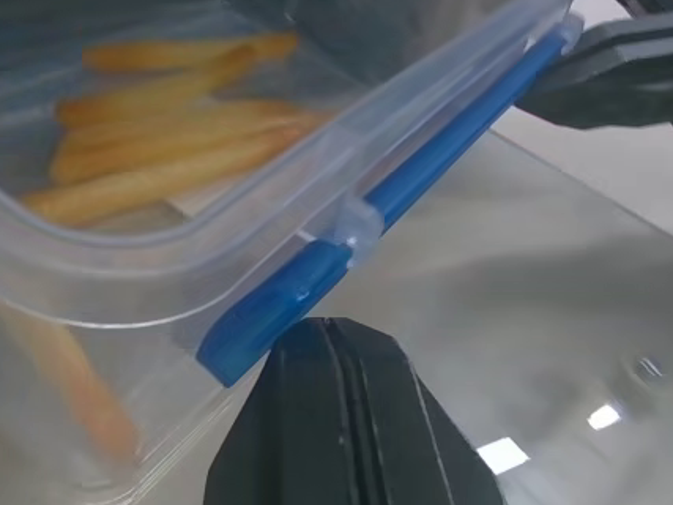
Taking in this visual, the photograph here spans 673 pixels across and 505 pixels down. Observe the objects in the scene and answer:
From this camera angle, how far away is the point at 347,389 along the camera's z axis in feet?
0.230

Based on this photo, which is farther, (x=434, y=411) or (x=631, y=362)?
(x=631, y=362)

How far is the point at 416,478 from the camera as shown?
0.060m

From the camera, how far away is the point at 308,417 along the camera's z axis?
0.216ft

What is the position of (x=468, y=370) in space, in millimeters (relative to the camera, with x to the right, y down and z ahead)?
(41, 37, 198)

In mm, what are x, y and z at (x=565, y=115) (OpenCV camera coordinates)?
(72, -43, 206)

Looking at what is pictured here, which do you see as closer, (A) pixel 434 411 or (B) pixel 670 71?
(A) pixel 434 411

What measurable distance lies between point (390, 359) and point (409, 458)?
1.6 centimetres

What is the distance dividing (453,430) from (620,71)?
0.150 metres

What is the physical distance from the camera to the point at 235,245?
0.081m

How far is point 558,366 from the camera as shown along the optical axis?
0.677ft

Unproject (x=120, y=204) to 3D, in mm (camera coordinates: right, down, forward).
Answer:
(-53, -12, 149)

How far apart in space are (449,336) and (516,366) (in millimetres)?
23

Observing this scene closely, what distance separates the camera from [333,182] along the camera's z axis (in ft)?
0.317

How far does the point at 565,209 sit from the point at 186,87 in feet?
0.552

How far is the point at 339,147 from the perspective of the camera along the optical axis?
97 millimetres

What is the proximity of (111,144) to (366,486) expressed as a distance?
0.130 metres

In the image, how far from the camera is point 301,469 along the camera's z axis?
0.060 metres

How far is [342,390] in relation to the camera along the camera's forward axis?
0.230 ft
